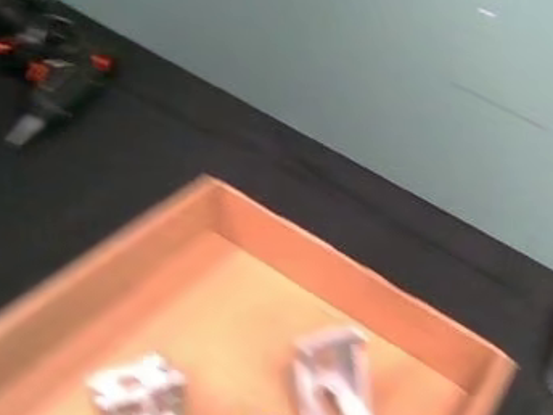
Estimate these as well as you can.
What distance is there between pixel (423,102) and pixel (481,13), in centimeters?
~12.7 centimeters

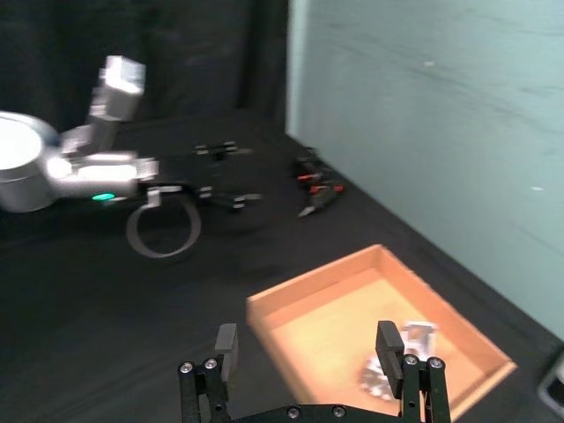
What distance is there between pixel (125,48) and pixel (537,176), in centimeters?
~89.0 centimeters

